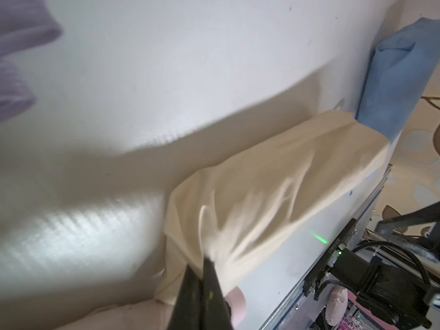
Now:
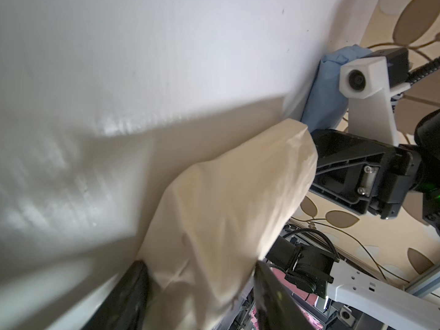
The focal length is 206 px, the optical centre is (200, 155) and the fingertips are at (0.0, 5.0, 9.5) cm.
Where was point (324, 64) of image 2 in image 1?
[381, 53]
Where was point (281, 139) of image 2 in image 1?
[309, 136]
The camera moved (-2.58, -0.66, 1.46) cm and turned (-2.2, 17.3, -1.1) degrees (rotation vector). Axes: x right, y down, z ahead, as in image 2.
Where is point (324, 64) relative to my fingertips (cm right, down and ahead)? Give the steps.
Match in image 1: (381, 53)
Lens distortion: small
Without the rotation = (381, 53) rotated by (2.2, -17.3, 1.1) degrees = (295, 65)
Parallax in x = 295 - 324 = -29 px
Pixels from centre = 295 - 200 = 95 px
Depth = (focal length × move right - pixels from centre × move ahead) / parallax = (206 × (-2.58) - 95 × 1.46) / (-29) = (-531.48 - 138.7) / (-29) = -670.18 / (-29) = 23.1 cm
Right of the camera ≈ 13.9 cm
Down from the camera ≈ -9.6 cm
Offset = (right, down, depth) - fingertips = (13.9, -9.6, 23.1) - (0.0, 5.0, 9.5) = (13.9, -14.6, 13.6) cm
Is that point where the fingertips would close? no
